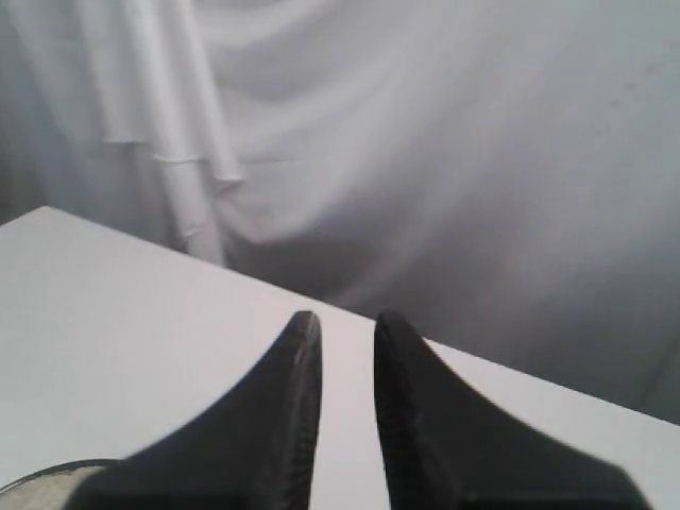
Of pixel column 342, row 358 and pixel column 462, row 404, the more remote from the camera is pixel column 342, row 358.
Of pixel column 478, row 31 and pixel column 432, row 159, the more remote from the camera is pixel column 432, row 159.
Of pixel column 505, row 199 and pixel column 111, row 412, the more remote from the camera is pixel column 505, row 199.
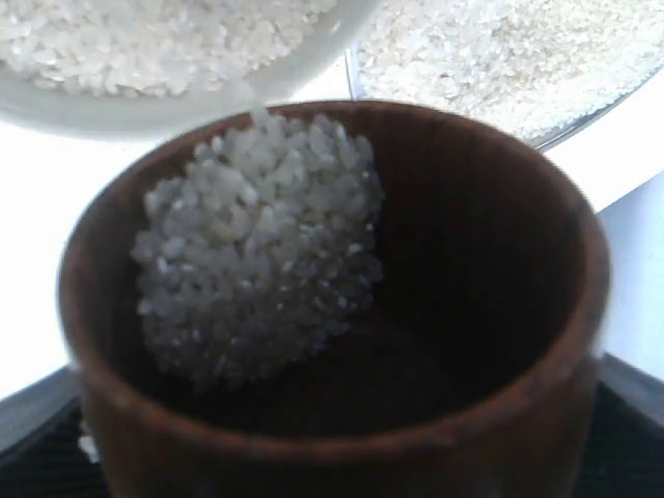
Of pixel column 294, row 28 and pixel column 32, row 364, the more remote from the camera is pixel column 32, row 364.
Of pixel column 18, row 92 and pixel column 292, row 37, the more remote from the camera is pixel column 292, row 37.
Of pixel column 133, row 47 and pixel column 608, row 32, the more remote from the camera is pixel column 608, row 32.
